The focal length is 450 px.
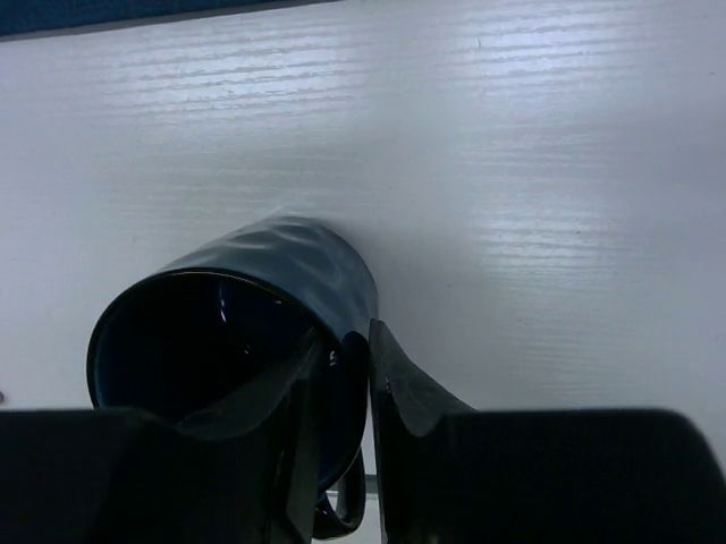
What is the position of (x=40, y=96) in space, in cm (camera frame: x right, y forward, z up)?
(-14.4, 19.6, 7.9)

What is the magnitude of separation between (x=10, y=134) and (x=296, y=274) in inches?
6.66

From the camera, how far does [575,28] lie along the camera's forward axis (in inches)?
6.47

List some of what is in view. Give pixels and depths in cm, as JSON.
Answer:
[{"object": "dark mug", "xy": [295, 272], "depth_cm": 13.9}]

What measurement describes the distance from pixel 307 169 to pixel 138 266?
0.323 feet

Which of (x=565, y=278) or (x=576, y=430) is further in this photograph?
(x=565, y=278)

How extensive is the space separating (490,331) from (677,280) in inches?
3.19

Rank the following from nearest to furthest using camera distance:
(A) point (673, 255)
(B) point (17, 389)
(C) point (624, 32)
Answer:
(C) point (624, 32) < (A) point (673, 255) < (B) point (17, 389)

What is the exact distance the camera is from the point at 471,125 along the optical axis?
0.18 meters

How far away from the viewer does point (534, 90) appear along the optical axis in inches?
6.80

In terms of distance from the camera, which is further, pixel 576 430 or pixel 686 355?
pixel 686 355

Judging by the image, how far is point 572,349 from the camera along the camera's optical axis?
0.20m

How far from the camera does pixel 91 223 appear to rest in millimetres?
213

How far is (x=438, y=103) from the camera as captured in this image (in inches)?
7.02

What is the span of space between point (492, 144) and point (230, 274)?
4.60 inches

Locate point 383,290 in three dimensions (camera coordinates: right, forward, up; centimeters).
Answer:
(0.9, 20.6, -0.7)

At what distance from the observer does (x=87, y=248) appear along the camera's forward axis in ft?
0.71

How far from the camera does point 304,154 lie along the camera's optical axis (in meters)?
0.19
